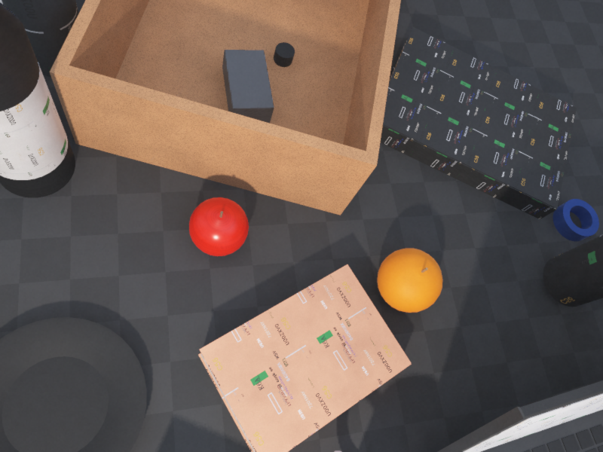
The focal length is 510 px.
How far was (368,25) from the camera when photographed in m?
0.663

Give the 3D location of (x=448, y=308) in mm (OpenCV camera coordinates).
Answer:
(165, 93, 567)

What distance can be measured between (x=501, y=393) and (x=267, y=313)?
27.3 cm

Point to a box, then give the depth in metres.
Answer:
(247, 83), 0.577 metres

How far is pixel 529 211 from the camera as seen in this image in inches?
24.99

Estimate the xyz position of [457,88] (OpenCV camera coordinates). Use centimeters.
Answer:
(20.1, -17.7, 65.0)

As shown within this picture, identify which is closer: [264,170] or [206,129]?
[206,129]

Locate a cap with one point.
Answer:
(283,54)

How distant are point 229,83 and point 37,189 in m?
0.231

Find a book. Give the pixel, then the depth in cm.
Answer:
[478, 124], 63.4 cm

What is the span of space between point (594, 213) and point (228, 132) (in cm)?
47.6

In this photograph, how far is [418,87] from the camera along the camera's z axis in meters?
0.636

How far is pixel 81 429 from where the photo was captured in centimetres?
44.3

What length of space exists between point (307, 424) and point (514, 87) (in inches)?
19.93

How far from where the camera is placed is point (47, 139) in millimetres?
447

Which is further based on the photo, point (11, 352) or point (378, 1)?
point (378, 1)

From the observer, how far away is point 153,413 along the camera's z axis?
0.463 meters

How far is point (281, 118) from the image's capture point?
1.999 feet

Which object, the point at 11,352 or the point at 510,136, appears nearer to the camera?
the point at 11,352

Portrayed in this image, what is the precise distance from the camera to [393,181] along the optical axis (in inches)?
24.19
